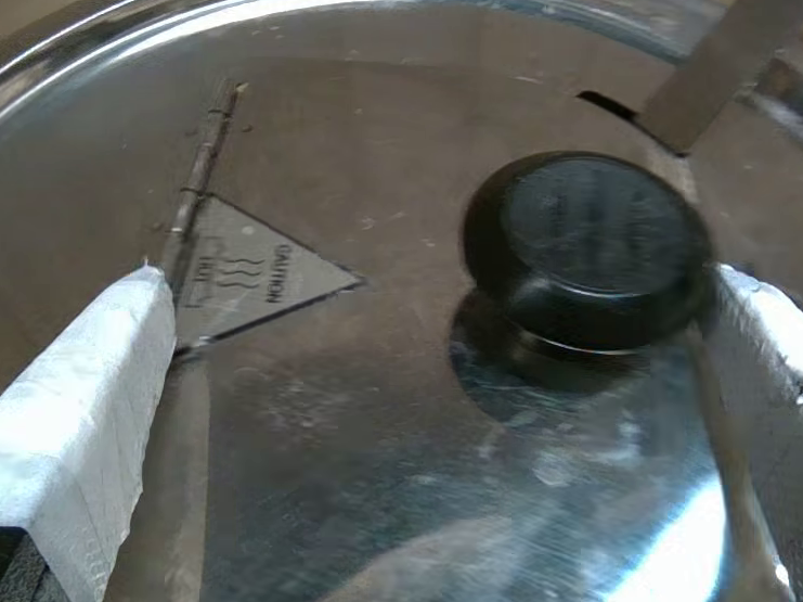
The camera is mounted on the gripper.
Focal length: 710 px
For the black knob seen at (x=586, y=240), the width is 4 centimetres.
